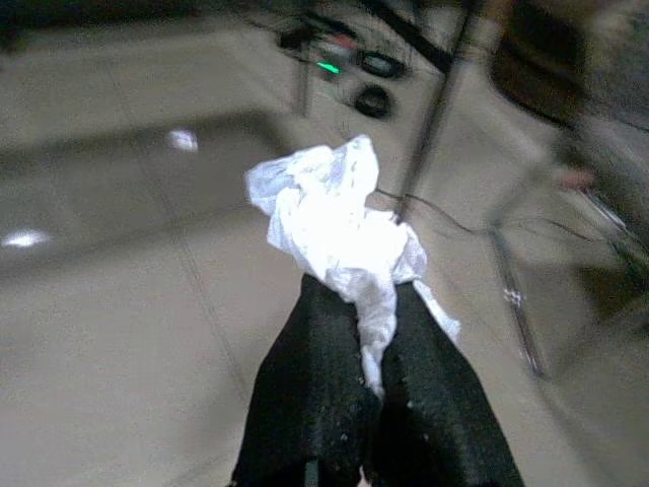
Where along the depth axis is the crumpled white tissue located at (339,218), counting from the camera, in centimeters? Roughly is fine. Don't use digits. -> Nine centimetres
How far is pixel (146,239) from me, looking through this camera, in centimeters? Roughly is fine. Don't use digits. -> Ninety-seven centimetres
Which of the two, pixel (64,271) or pixel (311,221), is further from the camera? -> Pixel (64,271)
How far into the scene is pixel (410,235), counting from the camera, in centimeters? Roughly is fine. Don't use digits. -> Nine centimetres
What's the distance from my viewpoint to pixel (365,356), in centimeters? Roughly is fine. Don't use digits. -> Seven centimetres
Estimate how far from the lens pixel (111,271) is. Answer in centimeters. Roughly is fine. Don't use digits. -> Ninety-one centimetres
what depth is pixel (209,347) at
Answer in centimeters. Roughly is fine. Don't use digits. -> Eighty-five centimetres
